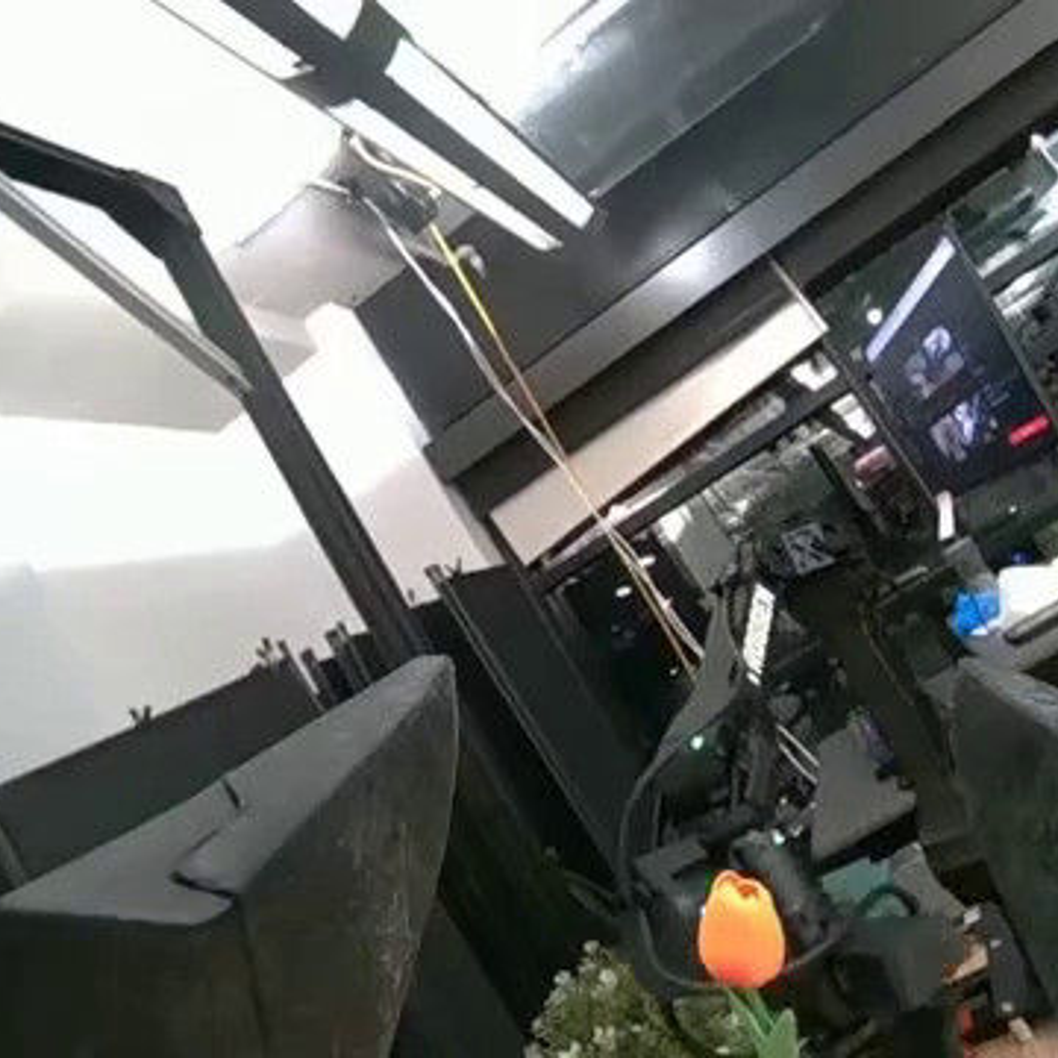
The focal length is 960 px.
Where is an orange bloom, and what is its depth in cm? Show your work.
Position in the image: (739, 936)
Endpoints: (740, 877), (740, 985)
Apparent size = 985 - 877 = 108 px
Physical size: about 5.4 cm
Depth = focal length * physical size / apparent size = 960 * 5.4 / 108 = 48.0 cm
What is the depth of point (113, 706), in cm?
269.4
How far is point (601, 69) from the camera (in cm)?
294.6
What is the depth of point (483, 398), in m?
3.67
